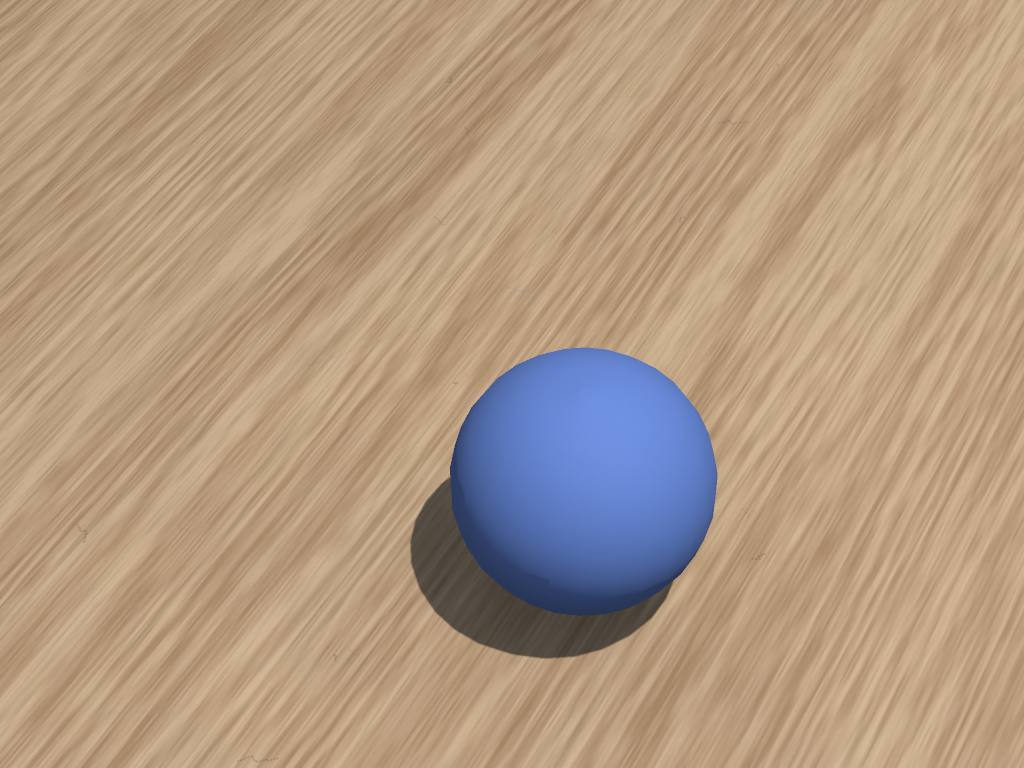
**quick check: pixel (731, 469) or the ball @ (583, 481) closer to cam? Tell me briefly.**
Looking at pixel (731, 469) and the ball @ (583, 481), the camera sits closer to the ball @ (583, 481).

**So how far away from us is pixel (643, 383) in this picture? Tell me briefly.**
The distance from the camera to pixel (643, 383) is 31.6 centimeters.

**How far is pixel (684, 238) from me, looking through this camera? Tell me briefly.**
Pixel (684, 238) sits 40.3 centimeters from the camera.

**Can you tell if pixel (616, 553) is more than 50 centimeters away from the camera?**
No.

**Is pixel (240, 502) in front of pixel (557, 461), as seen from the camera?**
No.

